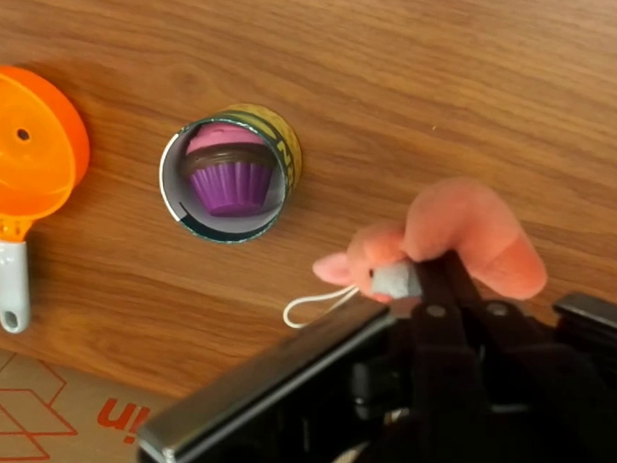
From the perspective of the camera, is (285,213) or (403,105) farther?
(285,213)

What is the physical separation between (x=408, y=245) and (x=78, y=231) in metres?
0.257

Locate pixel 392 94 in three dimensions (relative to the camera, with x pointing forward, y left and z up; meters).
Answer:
(0.294, -0.047, 0.076)

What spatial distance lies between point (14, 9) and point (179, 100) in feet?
0.331

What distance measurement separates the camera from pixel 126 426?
39.2cm

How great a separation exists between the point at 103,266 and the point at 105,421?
11.9cm

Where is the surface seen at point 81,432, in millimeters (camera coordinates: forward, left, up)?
(384, 158, -140)

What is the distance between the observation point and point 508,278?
164mm

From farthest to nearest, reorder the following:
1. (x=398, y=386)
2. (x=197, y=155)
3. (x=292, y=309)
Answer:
(x=292, y=309) > (x=197, y=155) > (x=398, y=386)

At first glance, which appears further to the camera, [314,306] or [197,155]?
[314,306]

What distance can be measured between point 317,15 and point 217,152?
0.093 m

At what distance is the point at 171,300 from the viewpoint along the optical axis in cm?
35.8

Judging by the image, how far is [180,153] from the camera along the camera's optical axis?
276 mm

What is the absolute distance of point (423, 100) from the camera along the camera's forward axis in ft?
0.958

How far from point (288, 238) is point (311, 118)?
2.96 inches

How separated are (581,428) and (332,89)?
247mm

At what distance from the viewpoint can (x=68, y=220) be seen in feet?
1.145

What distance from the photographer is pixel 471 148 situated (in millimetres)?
297

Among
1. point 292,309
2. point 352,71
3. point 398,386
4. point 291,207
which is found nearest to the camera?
point 398,386

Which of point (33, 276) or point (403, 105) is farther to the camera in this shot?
point (33, 276)

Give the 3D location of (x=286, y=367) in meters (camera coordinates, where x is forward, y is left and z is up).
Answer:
(0.104, 0.004, -0.026)

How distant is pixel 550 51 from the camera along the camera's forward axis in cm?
27.4

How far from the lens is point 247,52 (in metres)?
0.298
